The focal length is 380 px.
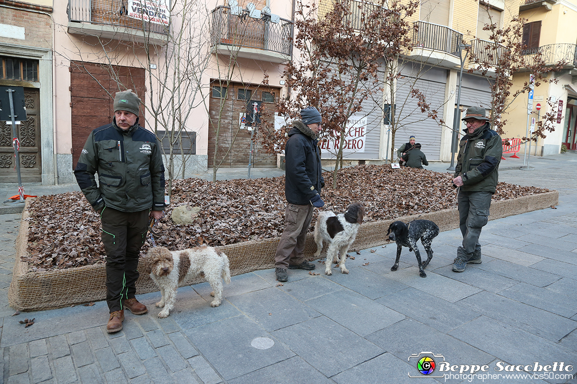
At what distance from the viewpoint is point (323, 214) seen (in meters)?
5.38

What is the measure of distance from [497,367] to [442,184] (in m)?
7.87

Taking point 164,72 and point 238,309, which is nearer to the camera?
point 238,309

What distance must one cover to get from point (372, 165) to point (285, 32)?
629cm

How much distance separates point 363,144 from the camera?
1852 centimetres

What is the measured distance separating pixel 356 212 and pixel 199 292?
219 cm

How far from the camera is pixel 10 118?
8930 mm

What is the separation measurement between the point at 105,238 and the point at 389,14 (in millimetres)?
8429

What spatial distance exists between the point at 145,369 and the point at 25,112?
8.70 metres

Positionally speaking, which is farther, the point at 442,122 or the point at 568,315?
the point at 442,122

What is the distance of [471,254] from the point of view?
17.7ft

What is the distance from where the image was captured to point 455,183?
5164 millimetres

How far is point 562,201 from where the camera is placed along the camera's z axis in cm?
1084

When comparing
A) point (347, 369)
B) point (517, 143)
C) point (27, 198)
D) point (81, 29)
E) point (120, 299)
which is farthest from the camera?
point (517, 143)

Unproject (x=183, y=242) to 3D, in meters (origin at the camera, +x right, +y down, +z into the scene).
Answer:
(-1.43, 0.69, 5.18)

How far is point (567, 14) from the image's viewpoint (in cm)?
2753

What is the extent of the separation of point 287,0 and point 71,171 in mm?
10225

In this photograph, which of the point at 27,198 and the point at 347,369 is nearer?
the point at 347,369

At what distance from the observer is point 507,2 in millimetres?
23578

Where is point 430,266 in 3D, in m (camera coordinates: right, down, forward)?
(2.00, 1.06, 5.41)

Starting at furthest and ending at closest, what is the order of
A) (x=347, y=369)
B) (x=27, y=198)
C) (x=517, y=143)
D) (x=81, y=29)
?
(x=517, y=143)
(x=81, y=29)
(x=27, y=198)
(x=347, y=369)

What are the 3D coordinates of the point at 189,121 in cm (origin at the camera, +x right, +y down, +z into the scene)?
(-357, -254, 1389)

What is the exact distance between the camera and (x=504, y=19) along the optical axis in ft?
78.0
